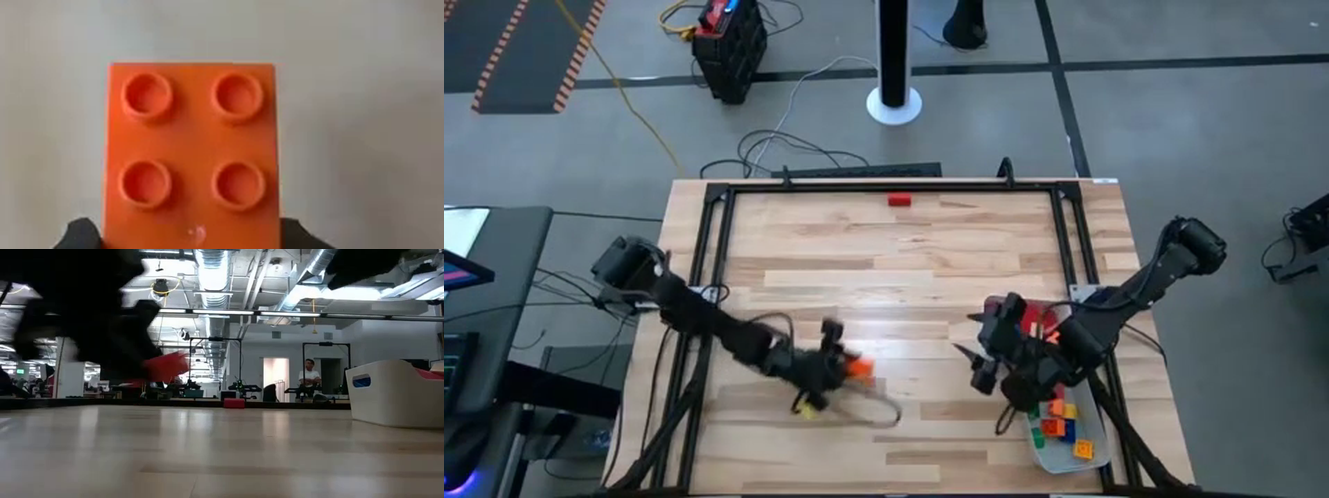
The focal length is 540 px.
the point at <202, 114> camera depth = 4 in
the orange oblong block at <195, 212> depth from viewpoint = 4 in
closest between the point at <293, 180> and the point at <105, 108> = The point at <293, 180>
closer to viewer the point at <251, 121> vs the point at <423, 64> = The point at <251, 121>
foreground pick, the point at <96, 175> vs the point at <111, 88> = The point at <111, 88>
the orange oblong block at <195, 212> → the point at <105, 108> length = 5 in
